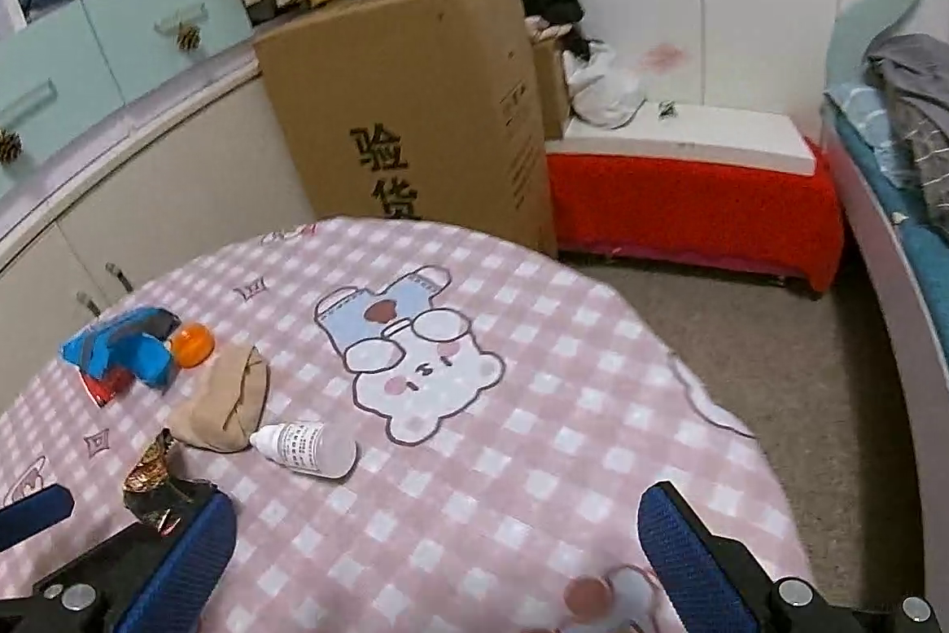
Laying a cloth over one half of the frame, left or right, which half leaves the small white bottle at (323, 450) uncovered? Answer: Right
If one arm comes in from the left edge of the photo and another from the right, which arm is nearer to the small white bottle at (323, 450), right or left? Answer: Left
